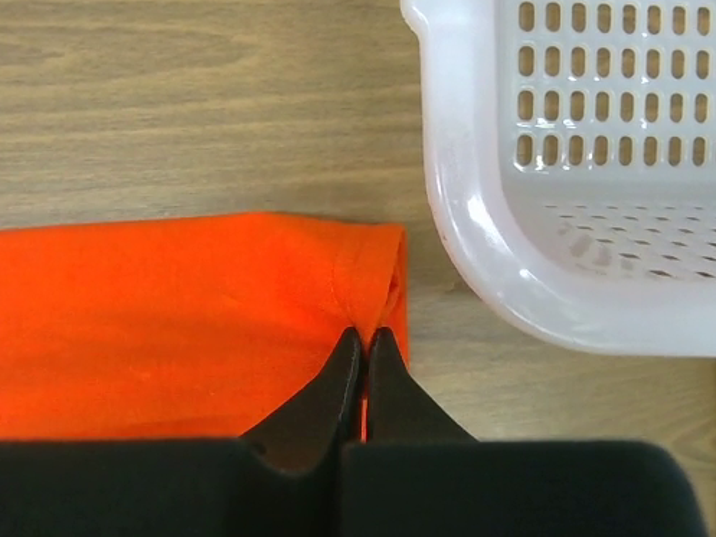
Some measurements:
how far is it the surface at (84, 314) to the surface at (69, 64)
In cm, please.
8.7
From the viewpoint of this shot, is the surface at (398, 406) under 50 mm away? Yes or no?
No
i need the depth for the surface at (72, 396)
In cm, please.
20.2
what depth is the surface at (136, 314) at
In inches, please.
7.9
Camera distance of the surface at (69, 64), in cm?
20.1
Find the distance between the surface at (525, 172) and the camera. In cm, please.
20.3
